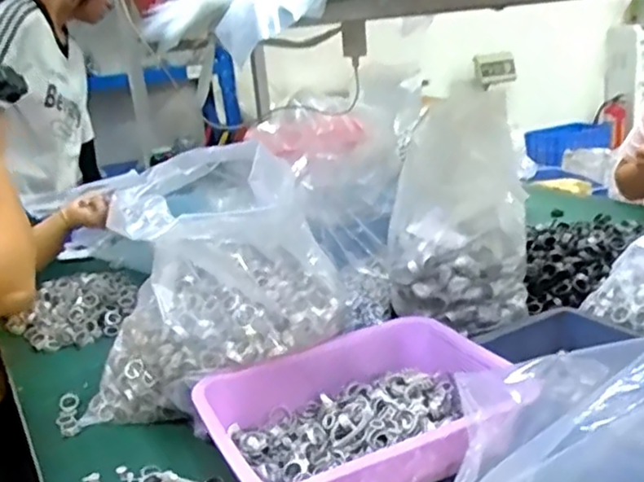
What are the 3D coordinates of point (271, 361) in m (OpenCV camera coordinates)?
(-0.054, 0.128, 0.686)

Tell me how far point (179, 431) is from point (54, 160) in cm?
114.8

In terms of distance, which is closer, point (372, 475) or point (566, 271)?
point (372, 475)

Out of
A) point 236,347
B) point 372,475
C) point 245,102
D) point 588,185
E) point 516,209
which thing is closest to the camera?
point 372,475

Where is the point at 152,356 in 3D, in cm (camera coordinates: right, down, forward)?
(-18.6, 12.6, 70.4)

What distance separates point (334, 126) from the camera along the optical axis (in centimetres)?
155.5

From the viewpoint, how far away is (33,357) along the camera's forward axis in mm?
925

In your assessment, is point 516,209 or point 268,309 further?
point 516,209

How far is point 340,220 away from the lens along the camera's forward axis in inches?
40.98

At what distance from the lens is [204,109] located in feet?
9.462

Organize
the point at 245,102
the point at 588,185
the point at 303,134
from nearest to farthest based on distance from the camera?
the point at 303,134
the point at 588,185
the point at 245,102

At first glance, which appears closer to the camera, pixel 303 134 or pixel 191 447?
pixel 191 447

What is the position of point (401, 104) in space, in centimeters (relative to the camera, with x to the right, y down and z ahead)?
(20.8, -35.8, 168.6)

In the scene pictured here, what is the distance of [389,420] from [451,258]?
231mm

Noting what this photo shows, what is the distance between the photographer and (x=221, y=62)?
2.715 metres

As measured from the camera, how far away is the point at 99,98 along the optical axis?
209.1 centimetres

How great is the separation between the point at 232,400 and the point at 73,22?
1470mm

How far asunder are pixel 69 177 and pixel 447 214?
1270 mm

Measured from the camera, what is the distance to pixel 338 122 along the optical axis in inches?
61.39

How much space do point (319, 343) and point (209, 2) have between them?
0.593m

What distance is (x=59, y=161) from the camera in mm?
1670

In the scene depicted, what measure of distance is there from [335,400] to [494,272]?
0.862 feet

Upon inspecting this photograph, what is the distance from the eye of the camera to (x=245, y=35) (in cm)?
103.7
